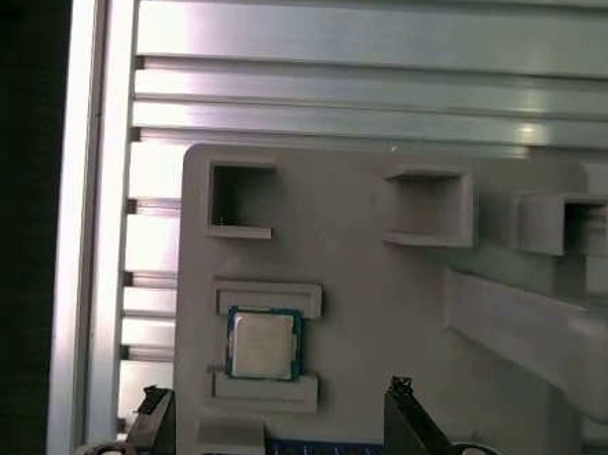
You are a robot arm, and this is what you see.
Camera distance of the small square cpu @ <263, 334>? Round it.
approximately 28 centimeters
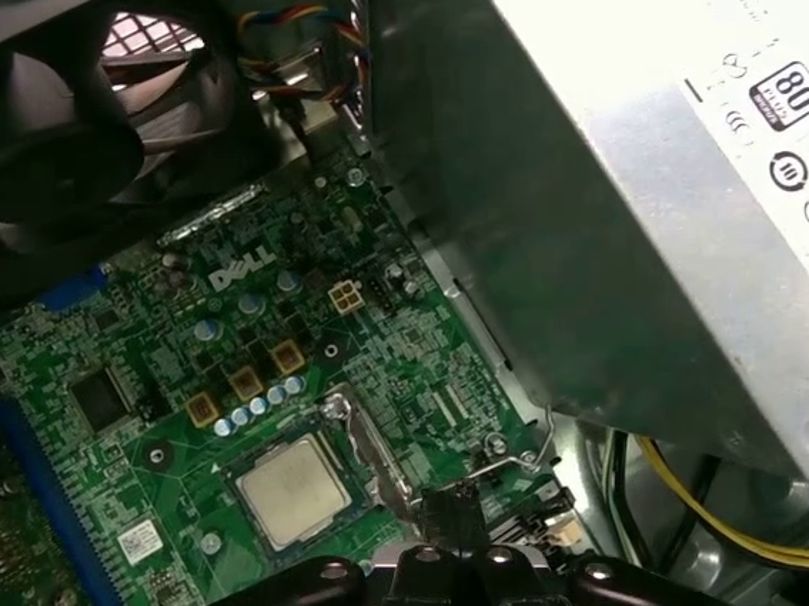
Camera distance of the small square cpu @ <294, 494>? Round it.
approximately 20 centimeters
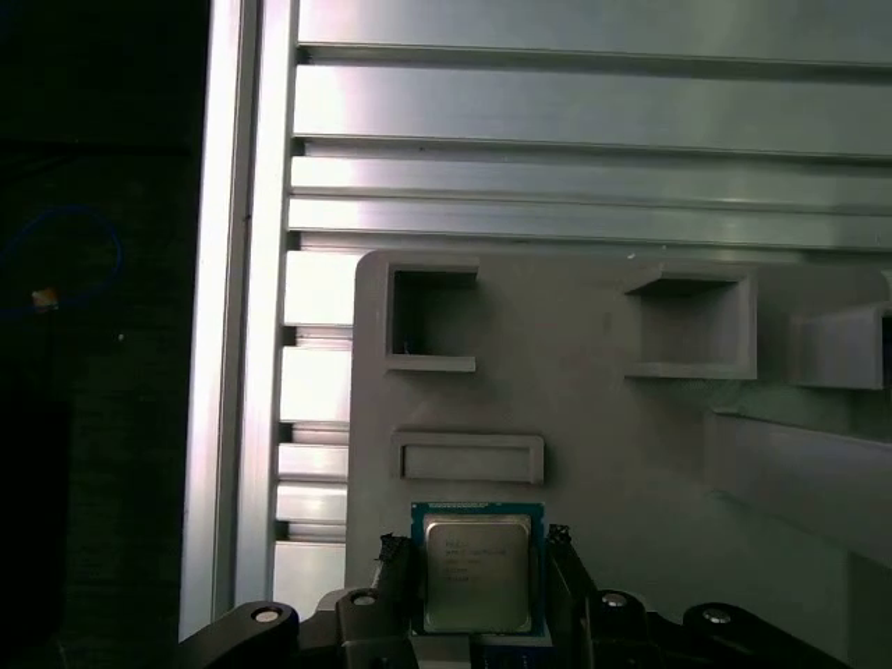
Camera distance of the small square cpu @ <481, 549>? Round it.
approximately 15 centimeters
